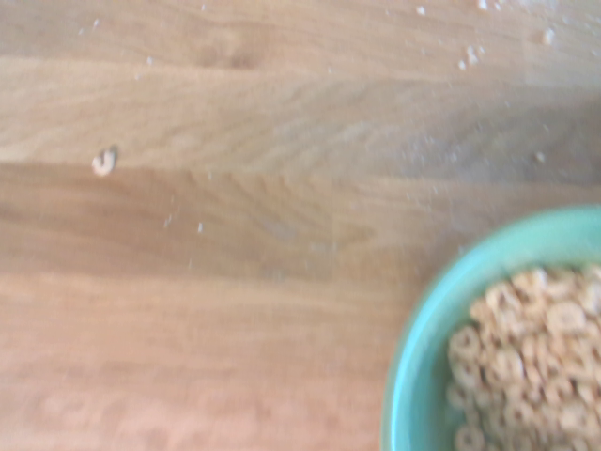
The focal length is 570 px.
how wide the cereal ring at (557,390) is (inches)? 0.5
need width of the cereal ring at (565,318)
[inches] 0.6
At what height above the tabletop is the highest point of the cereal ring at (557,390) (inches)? 1.3
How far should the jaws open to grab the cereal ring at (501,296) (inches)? 0.5
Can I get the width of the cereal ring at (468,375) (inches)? 0.4
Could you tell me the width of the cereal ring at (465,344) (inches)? 0.5
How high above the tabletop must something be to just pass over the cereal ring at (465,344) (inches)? 1.0
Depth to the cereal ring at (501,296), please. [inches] 9.5
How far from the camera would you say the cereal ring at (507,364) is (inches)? 9.4
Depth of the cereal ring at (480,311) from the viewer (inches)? 9.6
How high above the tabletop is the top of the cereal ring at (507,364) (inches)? 1.2
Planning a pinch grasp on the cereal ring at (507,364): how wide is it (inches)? 0.5
